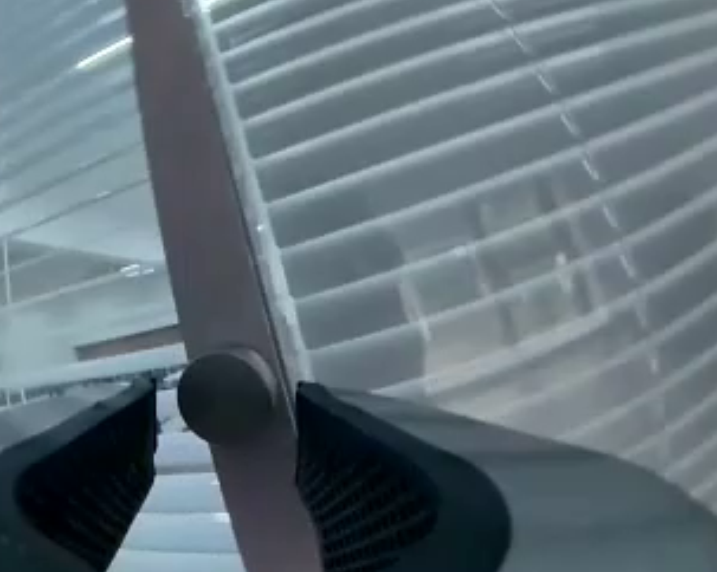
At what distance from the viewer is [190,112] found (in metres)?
0.123

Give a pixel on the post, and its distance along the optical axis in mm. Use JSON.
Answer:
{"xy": [178, 124], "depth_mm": 122}

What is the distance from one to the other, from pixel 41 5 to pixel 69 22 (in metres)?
0.046

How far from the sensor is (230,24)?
136 millimetres

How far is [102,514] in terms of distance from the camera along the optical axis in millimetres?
69

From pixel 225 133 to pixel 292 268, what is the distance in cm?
6.0

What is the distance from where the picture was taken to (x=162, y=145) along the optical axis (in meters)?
0.121

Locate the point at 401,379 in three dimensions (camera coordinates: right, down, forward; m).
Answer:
(0.016, 0.034, 0.138)

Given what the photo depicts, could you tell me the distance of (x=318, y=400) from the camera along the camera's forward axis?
10.0cm

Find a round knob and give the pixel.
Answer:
(233, 398)

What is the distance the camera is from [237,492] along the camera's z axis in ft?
0.389

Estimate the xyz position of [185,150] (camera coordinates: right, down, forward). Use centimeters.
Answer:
(-6.6, -5.3, 12.2)

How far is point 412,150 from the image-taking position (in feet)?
0.457

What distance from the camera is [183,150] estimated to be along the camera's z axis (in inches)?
4.81

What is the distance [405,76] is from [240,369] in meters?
0.130

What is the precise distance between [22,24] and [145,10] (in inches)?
5.75
